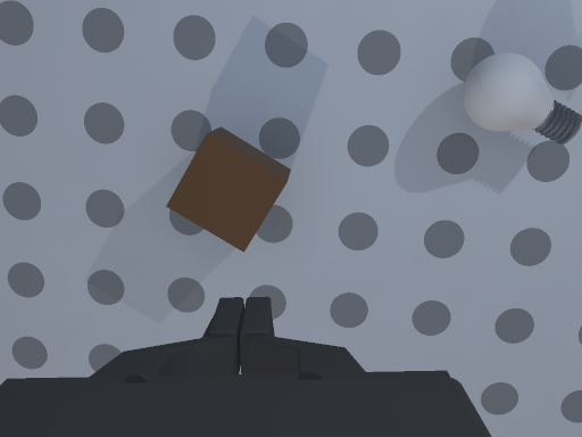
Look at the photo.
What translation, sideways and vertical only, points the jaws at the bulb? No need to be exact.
Right 115 millimetres; up 60 millimetres

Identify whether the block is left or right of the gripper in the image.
Left

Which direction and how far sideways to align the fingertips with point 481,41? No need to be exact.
Right 110 millimetres

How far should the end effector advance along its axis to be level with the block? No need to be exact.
105 millimetres

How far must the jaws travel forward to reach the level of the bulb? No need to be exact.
99 millimetres

